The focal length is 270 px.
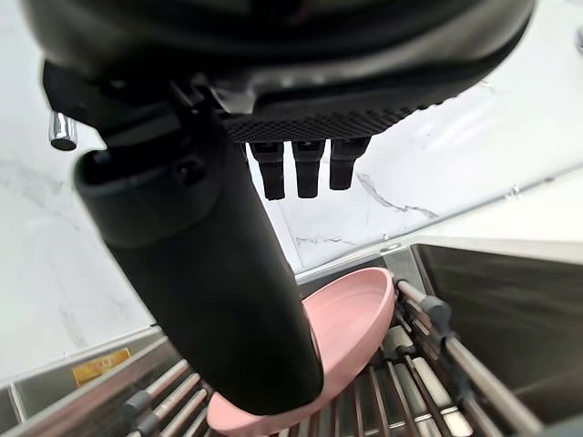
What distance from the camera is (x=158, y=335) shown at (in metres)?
0.408

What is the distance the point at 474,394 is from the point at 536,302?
54mm

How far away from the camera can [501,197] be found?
0.436 metres

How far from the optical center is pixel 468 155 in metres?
0.449

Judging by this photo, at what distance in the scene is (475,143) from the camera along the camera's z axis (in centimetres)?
44.8

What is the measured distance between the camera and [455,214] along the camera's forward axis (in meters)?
0.446

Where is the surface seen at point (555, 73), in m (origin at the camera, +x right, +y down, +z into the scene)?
(0.422, -0.243, 0.433)

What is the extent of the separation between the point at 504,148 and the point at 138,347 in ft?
2.132

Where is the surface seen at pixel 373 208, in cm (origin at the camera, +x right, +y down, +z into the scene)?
(13.4, -2.5, 47.0)

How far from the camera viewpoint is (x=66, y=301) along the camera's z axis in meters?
0.559

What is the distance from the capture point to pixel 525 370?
15.7cm

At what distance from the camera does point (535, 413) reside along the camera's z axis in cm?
15.8

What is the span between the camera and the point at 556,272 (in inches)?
4.52

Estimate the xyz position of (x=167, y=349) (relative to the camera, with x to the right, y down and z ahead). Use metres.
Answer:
(-0.154, 0.151, 0.328)

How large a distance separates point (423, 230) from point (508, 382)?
288 mm

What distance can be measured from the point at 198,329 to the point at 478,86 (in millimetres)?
566

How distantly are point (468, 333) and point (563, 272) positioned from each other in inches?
5.43

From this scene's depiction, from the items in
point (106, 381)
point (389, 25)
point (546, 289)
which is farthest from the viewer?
point (106, 381)

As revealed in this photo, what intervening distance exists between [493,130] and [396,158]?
0.515 feet

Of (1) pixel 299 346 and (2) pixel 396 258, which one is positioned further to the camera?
(2) pixel 396 258

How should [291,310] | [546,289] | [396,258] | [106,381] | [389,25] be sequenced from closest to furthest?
1. [389,25]
2. [291,310]
3. [546,289]
4. [106,381]
5. [396,258]

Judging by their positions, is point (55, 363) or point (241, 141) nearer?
point (241, 141)

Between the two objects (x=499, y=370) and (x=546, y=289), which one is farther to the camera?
(x=499, y=370)
